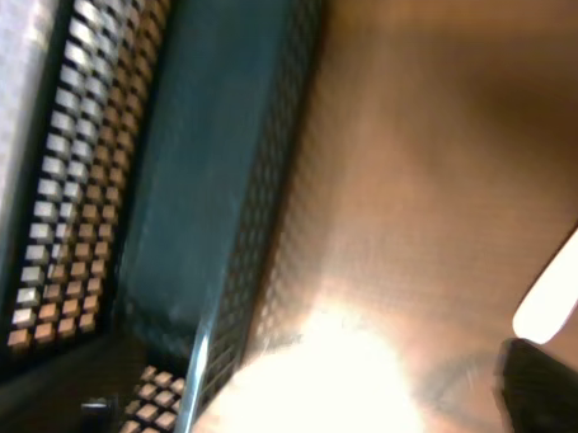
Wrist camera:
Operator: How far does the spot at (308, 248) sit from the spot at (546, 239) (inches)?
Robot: That's roughly 5.4 inches.
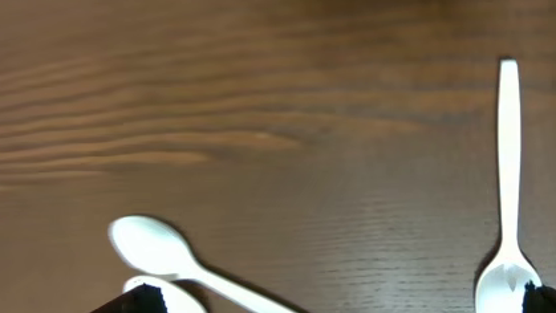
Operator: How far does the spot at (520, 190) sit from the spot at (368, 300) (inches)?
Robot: That's roughly 4.3 inches.
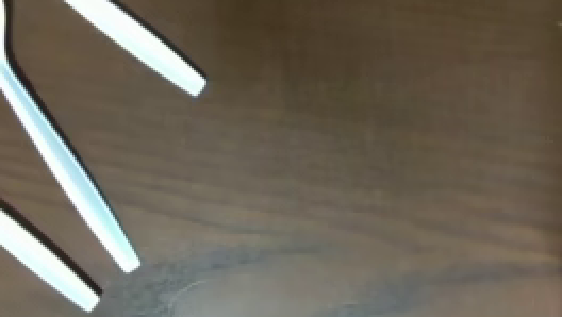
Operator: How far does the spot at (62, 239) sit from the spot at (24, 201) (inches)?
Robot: That's roughly 0.9 inches.
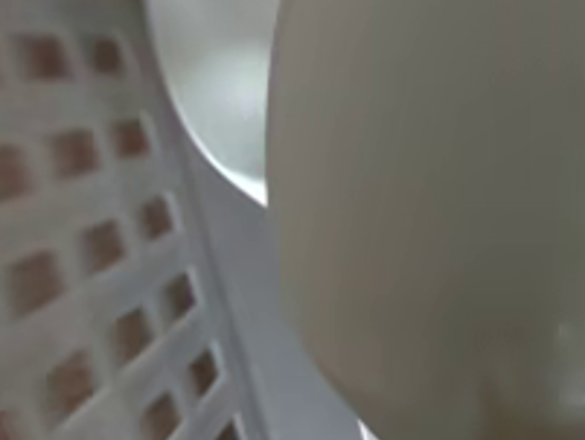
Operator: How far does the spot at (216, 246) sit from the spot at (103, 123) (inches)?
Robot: That's roughly 1.1 inches.
